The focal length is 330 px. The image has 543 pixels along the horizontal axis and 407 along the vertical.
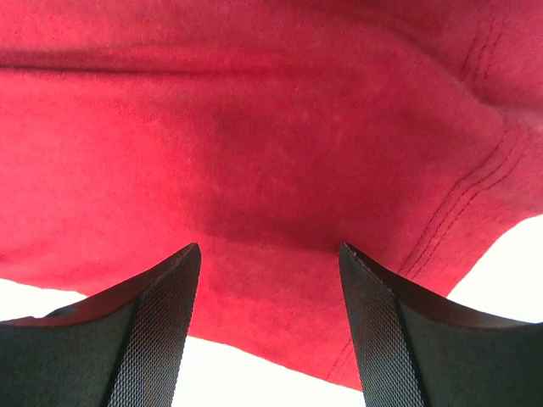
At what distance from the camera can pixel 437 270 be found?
0.148 metres

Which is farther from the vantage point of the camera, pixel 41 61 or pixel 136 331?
pixel 41 61

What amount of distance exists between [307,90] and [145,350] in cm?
9.9

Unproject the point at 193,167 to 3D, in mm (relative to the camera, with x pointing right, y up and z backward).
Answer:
(-33, 17, -140)

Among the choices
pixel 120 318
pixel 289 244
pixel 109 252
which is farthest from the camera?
pixel 109 252

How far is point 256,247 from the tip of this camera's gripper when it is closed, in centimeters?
0.8

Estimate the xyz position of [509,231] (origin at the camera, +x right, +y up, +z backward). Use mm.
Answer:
(94, -10, -130)

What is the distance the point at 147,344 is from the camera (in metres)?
0.088

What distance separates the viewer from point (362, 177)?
0.127 metres

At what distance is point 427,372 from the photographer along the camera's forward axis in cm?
6.5

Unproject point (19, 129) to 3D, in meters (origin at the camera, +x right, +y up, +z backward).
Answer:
(-0.118, 0.037, -0.155)

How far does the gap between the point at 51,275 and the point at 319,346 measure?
0.171m

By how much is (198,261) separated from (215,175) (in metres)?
0.038

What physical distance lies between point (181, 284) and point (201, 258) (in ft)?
0.159

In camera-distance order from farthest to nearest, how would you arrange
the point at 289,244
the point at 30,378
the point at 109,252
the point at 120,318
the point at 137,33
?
the point at 109,252, the point at 289,244, the point at 137,33, the point at 120,318, the point at 30,378

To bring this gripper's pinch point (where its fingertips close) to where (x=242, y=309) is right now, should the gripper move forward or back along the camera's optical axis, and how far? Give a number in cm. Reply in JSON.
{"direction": "forward", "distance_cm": 3.2}

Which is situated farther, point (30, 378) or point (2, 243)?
point (2, 243)

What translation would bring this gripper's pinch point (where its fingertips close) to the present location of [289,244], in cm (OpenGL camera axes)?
(0.9, 0.2, 0.0)

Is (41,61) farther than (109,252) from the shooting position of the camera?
No

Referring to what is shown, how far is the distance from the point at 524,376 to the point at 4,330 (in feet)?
0.228

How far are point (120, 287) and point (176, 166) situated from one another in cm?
6.5

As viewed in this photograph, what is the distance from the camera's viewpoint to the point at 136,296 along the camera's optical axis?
0.086 metres

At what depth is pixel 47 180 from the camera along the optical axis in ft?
0.557

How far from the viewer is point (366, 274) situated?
10.8 cm

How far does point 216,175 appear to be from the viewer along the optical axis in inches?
5.43

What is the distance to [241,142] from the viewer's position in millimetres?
125

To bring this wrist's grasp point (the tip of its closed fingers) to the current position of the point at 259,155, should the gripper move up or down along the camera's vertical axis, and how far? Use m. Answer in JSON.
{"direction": "up", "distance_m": 0.039}
